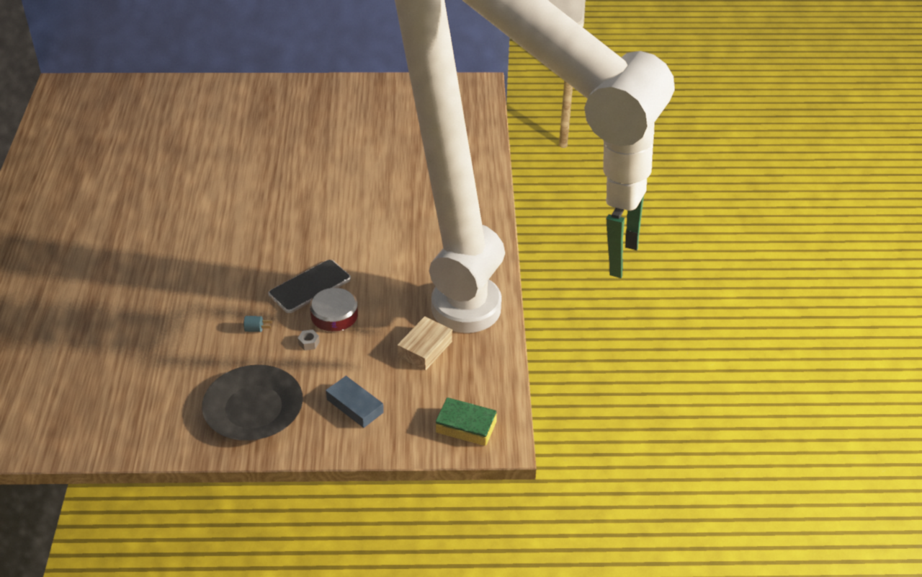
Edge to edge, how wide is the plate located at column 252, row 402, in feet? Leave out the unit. 0.5
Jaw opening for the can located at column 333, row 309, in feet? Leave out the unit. 0.3
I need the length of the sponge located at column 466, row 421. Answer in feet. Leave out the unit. 0.3
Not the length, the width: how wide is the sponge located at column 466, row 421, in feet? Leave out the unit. 0.2
